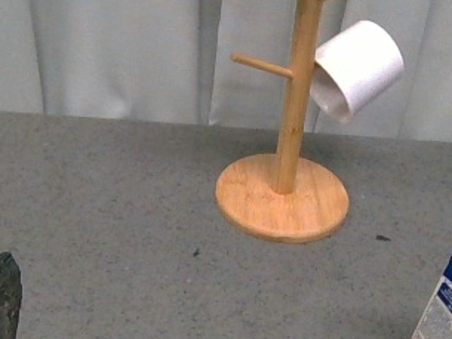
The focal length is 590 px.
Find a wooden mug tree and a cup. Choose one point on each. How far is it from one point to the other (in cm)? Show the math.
Wooden mug tree: pixel (279, 196), depth ≈ 57.8 cm
Cup: pixel (359, 62), depth ≈ 50.2 cm
Offset across the image ≈ 13.1 cm
Depth offset = 57.8 - 50.2 = 7.6 cm
Total distance = √(offset across the image² + depth offset²) = √(13.1² + 7.6²) = 15.1 cm
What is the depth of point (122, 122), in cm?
70.0
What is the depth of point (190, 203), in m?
0.578
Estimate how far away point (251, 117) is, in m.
0.699
